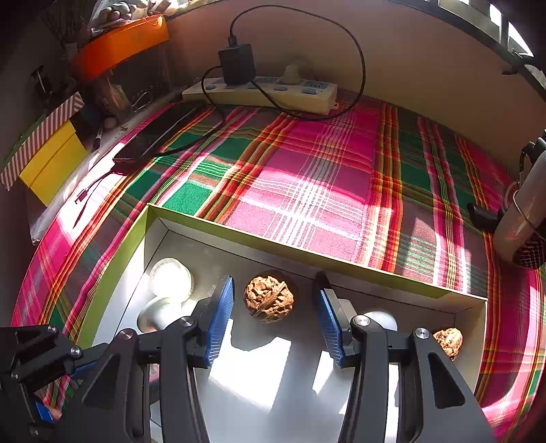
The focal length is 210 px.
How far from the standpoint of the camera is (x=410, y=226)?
0.144 meters

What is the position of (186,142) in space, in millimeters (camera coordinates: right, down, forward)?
(-107, -108, 231)

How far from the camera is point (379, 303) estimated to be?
0.374ft

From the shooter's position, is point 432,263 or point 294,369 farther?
point 432,263

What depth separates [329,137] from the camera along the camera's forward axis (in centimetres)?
21.1

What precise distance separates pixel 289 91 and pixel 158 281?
0.875 ft

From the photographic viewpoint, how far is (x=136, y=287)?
13.2 cm

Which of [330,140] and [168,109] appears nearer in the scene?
[330,140]

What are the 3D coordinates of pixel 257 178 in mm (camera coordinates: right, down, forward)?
(-12, -45, 182)

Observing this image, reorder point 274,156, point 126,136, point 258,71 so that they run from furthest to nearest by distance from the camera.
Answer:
point 258,71, point 126,136, point 274,156

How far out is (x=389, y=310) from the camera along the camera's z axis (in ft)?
0.363

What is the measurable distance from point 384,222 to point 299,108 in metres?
0.187

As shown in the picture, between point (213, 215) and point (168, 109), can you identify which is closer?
point (213, 215)

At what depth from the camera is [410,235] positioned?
141 mm

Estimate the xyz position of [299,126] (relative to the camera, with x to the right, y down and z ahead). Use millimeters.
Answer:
(33, -120, 225)

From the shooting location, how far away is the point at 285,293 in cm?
10.6

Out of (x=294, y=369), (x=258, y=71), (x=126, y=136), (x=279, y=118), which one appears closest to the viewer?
(x=294, y=369)

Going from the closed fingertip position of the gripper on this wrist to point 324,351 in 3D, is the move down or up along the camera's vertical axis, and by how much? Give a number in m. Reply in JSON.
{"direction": "down", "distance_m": 0.035}

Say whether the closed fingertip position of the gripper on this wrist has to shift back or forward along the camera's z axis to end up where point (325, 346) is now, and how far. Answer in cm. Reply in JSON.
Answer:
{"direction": "back", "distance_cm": 2.3}

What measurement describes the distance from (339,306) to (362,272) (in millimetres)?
22

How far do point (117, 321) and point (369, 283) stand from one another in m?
0.176

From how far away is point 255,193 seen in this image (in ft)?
0.565

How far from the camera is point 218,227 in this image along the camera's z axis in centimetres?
11.6

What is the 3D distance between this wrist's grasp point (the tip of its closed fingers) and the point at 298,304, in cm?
2.0

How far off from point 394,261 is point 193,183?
0.183m

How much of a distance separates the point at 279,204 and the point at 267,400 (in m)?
0.139

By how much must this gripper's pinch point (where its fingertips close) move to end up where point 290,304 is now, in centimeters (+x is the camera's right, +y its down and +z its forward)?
(0.9, 0.4, -2.3)
